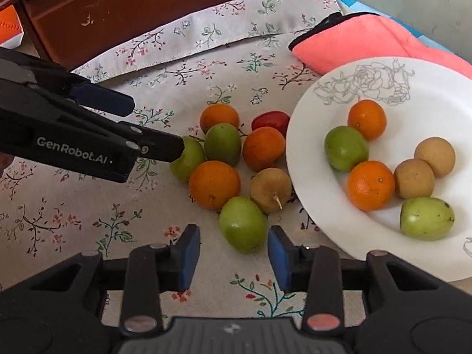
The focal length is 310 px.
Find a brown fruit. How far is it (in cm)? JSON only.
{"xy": [270, 190], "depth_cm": 19.1}
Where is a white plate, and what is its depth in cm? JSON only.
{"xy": [444, 96], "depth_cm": 22.2}
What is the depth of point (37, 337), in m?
0.045
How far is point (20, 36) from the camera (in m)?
0.346
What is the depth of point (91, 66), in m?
0.326
